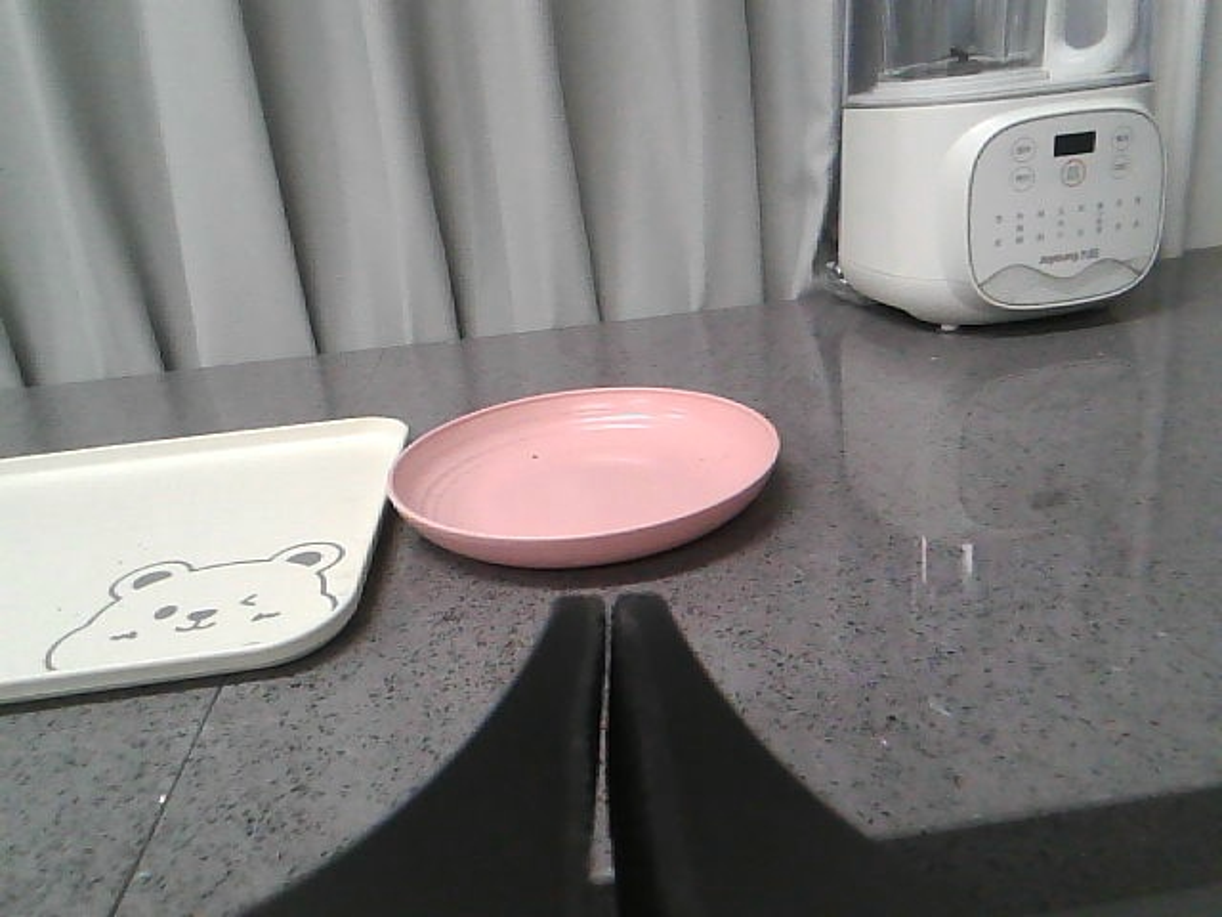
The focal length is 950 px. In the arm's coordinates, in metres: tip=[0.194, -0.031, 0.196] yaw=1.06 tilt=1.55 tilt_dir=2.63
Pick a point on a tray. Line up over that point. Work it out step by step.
Tray: pixel (197, 554)
Going straight down, the gripper lands: below the image
Error right in the image ~ -0.211 m
Error up in the image ~ 0.309 m
Image right, in the arm's axes = (cos(yaw), sin(yaw)) = (cos(1.06), sin(1.06)) = (0.489, 0.872)
Image up, in the arm's axes = (-sin(yaw), cos(yaw)) = (-0.872, 0.489)
Move = error right * image right + error up * image up = -0.211 * (0.489, 0.872) + 0.309 * (-0.872, 0.489) = (-0.373, -0.033) m
Goal = tip + move = (0.194, -0.031) + (-0.373, -0.033) = (-0.179, -0.064) m
Length of the move = sqrt((-0.373)**2 + (-0.033)**2) = 0.374 m
Lined up before the move (within 0.02 m)? 0.374 >= 0.02, so no
